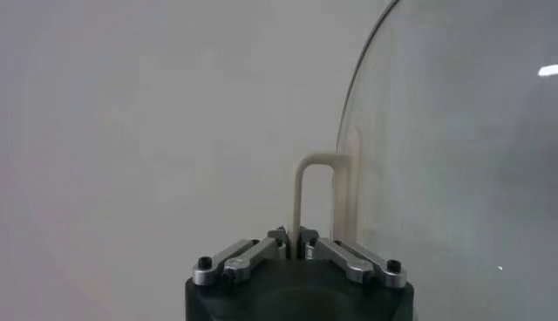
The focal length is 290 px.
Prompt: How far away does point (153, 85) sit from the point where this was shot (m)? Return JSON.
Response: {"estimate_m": 0.547}

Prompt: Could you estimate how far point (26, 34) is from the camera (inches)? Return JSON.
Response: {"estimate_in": 21.4}

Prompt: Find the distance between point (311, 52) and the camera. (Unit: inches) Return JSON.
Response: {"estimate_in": 20.8}

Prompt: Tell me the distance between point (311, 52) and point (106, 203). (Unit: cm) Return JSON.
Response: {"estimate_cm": 49.6}

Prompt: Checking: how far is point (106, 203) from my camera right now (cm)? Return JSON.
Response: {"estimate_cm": 57.1}

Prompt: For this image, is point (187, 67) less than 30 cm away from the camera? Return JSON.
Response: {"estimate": false}

